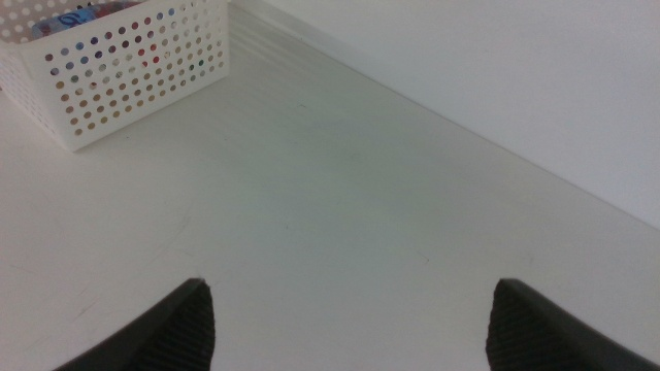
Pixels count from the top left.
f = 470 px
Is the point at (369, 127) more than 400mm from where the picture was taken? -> yep
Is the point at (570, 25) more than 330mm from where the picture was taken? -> yep
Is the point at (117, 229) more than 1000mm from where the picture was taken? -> nope
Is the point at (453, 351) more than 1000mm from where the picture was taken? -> nope
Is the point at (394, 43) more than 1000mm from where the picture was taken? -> nope
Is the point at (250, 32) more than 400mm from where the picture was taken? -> yep
